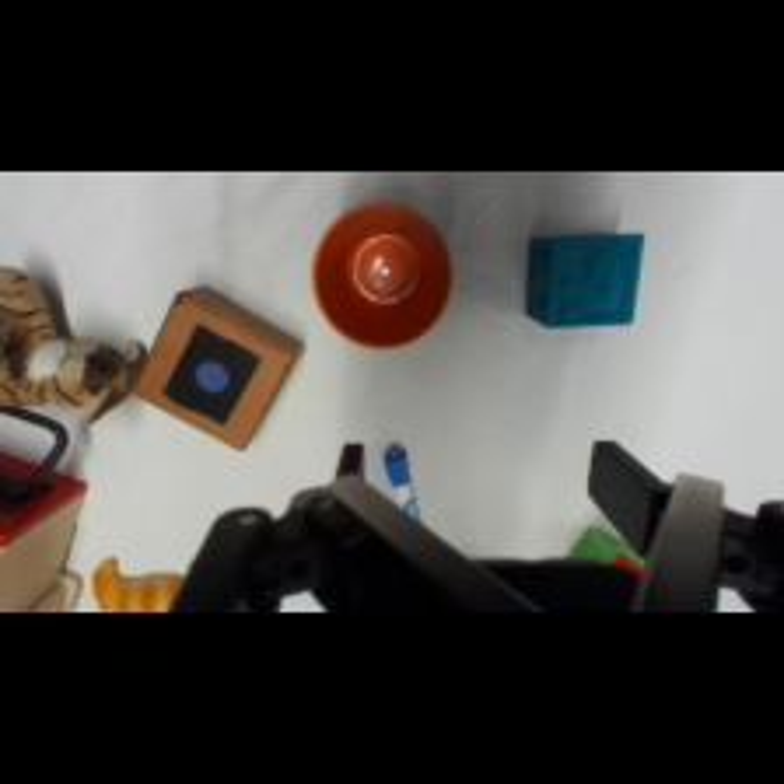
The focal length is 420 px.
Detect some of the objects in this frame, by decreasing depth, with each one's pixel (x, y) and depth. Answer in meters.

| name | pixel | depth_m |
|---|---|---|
| green block | [596, 544] | 0.363 |
| blue marker | [397, 463] | 0.345 |
| red and beige box | [36, 537] | 0.325 |
| orange bowl | [383, 271] | 0.309 |
| brown wooden box | [278, 351] | 0.294 |
| tiger plush toy | [36, 362] | 0.278 |
| teal cube block | [582, 281] | 0.265 |

